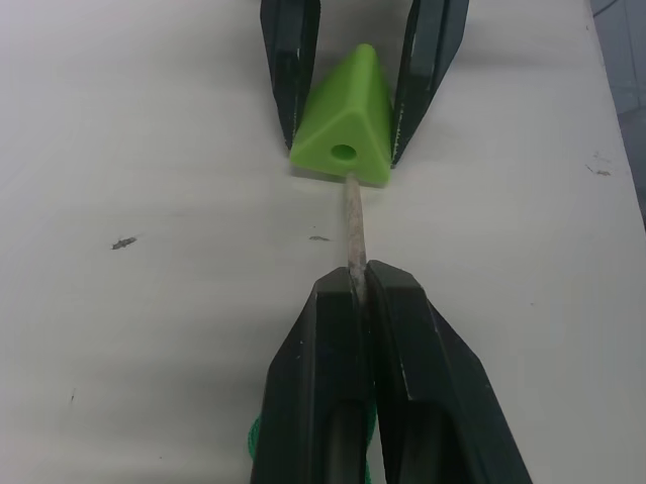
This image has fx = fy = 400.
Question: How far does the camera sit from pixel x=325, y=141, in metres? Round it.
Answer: 0.11

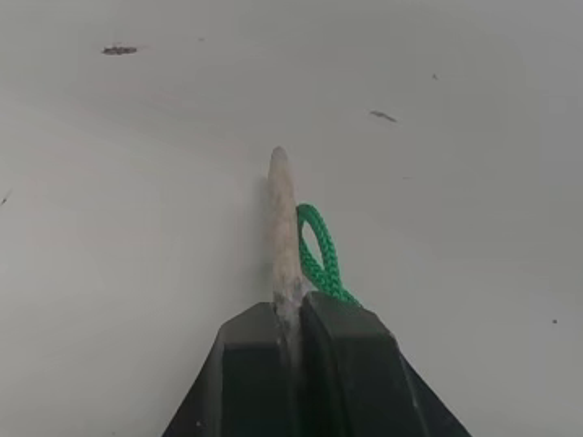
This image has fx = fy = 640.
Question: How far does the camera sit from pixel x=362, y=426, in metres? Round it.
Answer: 0.06

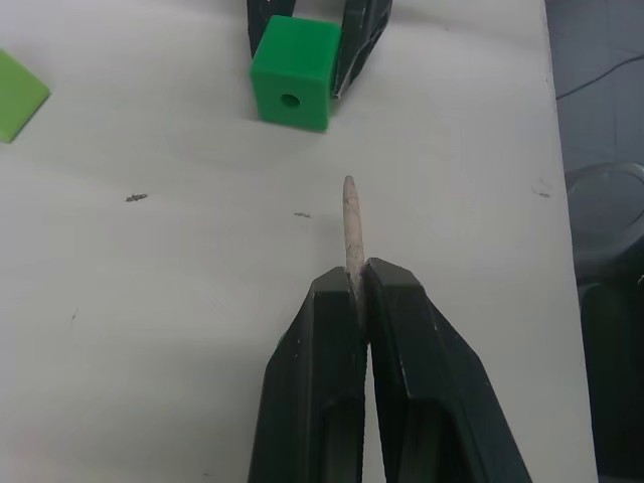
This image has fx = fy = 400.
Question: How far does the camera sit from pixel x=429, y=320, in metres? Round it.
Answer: 0.07

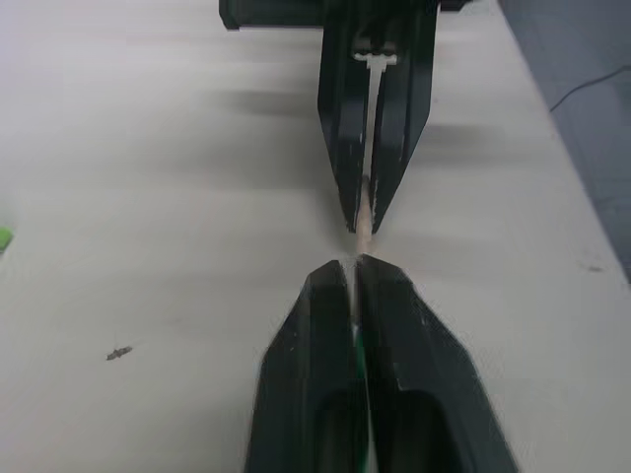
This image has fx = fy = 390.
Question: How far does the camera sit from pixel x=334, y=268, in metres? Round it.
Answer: 0.09

